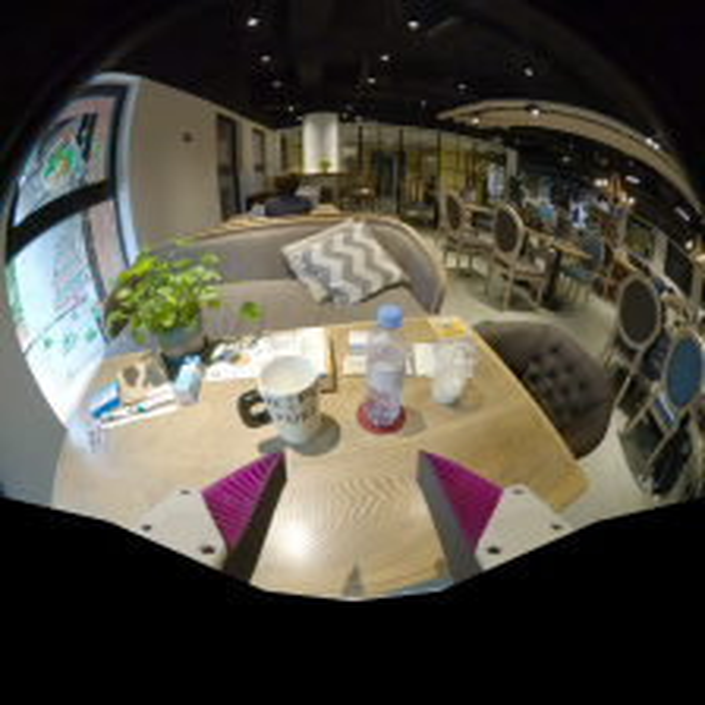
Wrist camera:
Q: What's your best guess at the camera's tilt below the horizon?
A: 38°
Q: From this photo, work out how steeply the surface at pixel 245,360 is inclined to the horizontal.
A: 0°
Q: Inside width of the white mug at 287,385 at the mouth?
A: 83 mm
